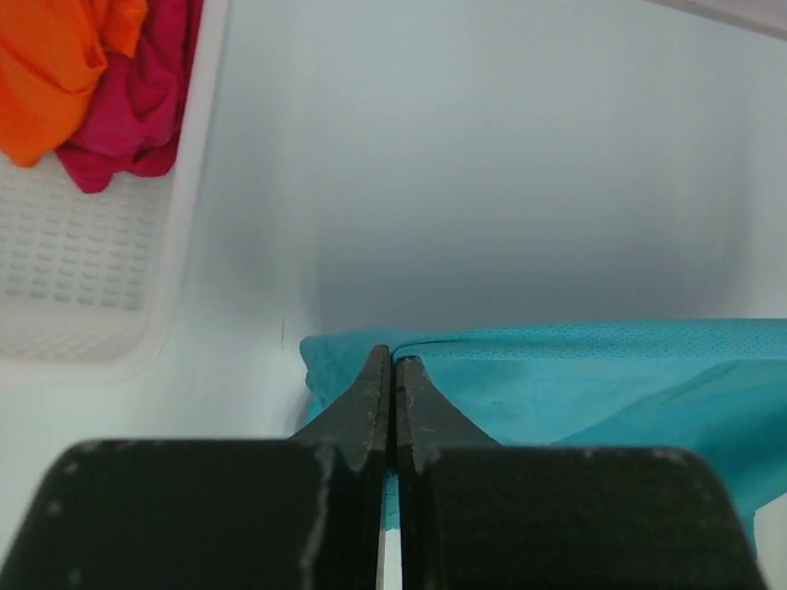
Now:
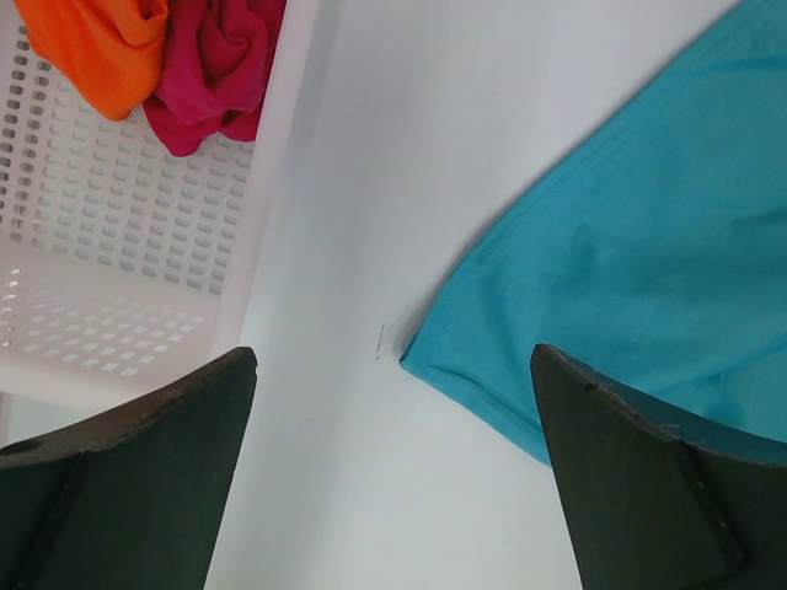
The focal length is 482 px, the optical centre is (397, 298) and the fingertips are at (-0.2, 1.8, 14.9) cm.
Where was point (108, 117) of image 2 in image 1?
[19, 163]
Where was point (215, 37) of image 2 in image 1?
[140, 85]
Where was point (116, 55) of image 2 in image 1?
[42, 105]
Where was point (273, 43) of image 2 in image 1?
[181, 92]
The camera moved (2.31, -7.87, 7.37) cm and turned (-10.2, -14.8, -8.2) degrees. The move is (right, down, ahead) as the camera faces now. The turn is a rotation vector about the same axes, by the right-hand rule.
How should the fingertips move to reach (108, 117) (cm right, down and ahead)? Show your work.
Same point in image 1: (19, 163)
Lens distortion: small
Corrected for the turn = (19, 163) rotated by (10.2, 14.8, 8.2) degrees = (197, 51)
Parallax in x = 197 - 108 = 89 px
Pixels from centre = 197 - 397 = -200 px
Depth = (focal length · move right - pixels from centre · move ahead) / parallax = (482 · 2.31 - (-200) · 7.37) / 89 = (1113.42 - (-1474)) / 89 = 2587.42 / 89 = 29.1 cm
Right of the camera ≈ -17.7 cm
Down from the camera ≈ -11.1 cm
From the fingertips = (right, down, depth) - fingertips = (-17.7, -11.1, 29.1) - (-0.2, 1.8, 14.9) = (-17.5, -12.9, 14.2) cm
Would closing now pinch that exact spot? no
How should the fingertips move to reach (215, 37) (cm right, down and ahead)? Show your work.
Same point in image 1: (140, 85)
Lens distortion: small
Corrected for the turn = (140, 85) rotated by (10.2, 14.8, 8.2) degrees = (304, -29)
Parallax in x = 304 - 215 = 89 px
Pixels from centre = 304 - 397 = -93 px
Depth = (focal length · move right - pixels from centre · move ahead) / parallax = (482 · 2.31 - (-93) · 7.37) / 89 = (1113.42 - (-685.41)) / 89 = 1798.83 / 89 = 20.2 cm
Right of the camera ≈ -7.7 cm
Down from the camera ≈ -11.1 cm
From the fingertips = (right, down, depth) - fingertips = (-7.7, -11.1, 20.2) - (-0.2, 1.8, 14.9) = (-7.5, -12.9, 5.3) cm
Would closing now pinch that exact spot? no
